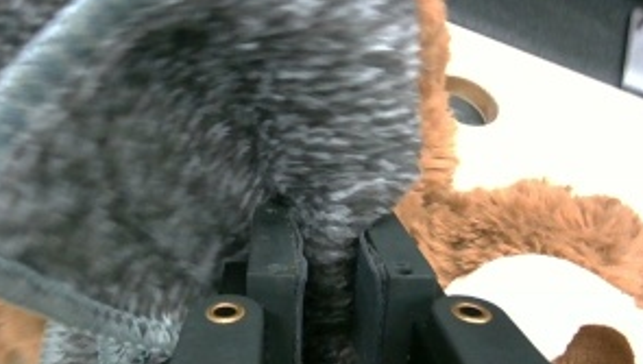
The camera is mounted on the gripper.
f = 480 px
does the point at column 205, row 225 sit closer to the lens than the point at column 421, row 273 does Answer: no
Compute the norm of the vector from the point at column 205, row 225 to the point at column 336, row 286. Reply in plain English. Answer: 3.2 cm
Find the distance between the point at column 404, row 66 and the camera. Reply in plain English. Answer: The point at column 404, row 66 sits about 8.7 cm away.
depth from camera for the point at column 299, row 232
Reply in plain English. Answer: I'd estimate 9.3 cm.
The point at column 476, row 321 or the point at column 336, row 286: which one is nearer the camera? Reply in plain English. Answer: The point at column 476, row 321 sits closer.
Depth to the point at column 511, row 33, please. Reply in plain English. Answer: The camera is 167.2 cm from the point at column 511, row 33.
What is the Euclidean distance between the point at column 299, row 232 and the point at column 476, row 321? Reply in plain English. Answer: My estimate is 3.7 cm.
